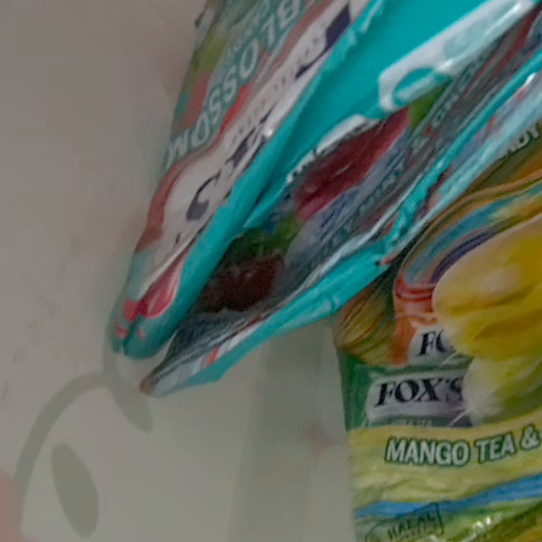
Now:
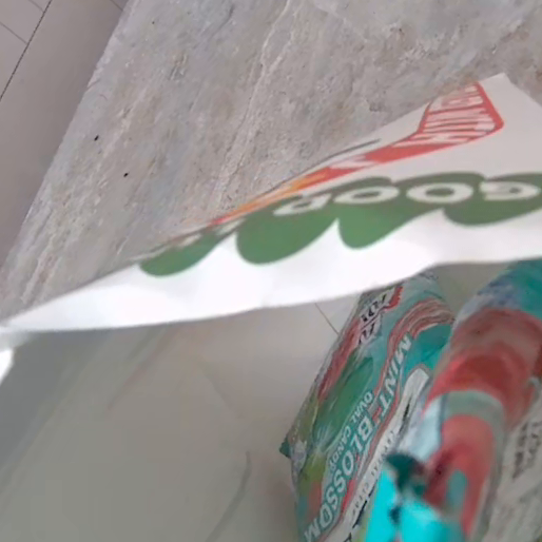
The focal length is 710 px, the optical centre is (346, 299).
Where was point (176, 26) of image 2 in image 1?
out of view
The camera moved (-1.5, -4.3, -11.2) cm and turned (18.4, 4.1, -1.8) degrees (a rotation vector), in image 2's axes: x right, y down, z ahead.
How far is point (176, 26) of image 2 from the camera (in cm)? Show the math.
Match in image 1: out of view, so can't triangulate
Depth by eye ≈ 65.9 cm
